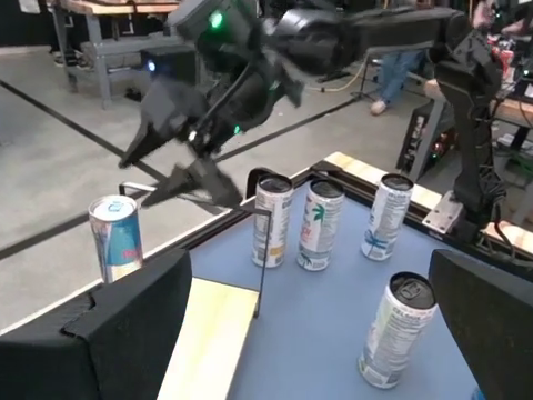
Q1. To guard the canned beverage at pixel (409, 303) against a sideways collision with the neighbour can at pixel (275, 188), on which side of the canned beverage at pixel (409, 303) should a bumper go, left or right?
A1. left

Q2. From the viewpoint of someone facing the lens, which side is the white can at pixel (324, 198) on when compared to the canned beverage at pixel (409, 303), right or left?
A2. right

